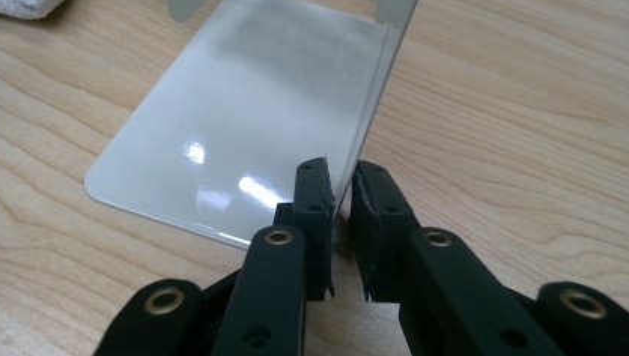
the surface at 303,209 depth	7.5 centimeters
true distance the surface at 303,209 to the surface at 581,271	10.5 centimeters
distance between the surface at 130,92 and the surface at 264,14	7.6 centimeters
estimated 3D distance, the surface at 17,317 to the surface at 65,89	8.8 centimeters
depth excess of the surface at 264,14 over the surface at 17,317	7.6 centimeters
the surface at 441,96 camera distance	15.0 centimeters
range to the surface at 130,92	13.3 centimeters
